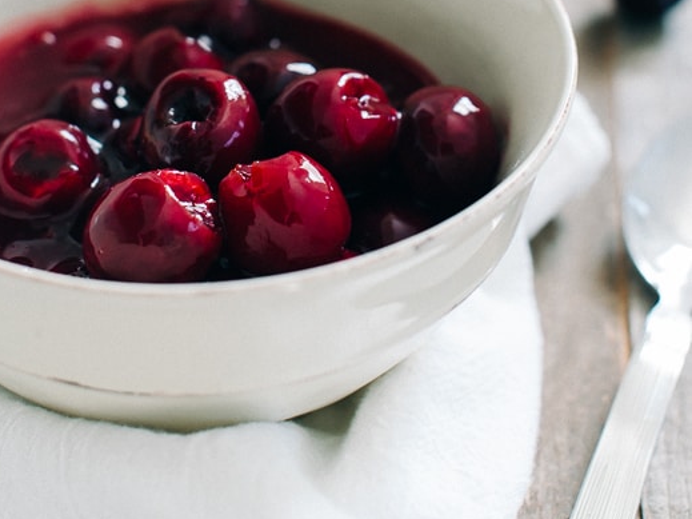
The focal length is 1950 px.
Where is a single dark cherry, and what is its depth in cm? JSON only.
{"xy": [154, 230], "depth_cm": 33.8}
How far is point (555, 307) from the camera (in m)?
0.400
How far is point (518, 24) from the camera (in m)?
0.383
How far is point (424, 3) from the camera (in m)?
0.407
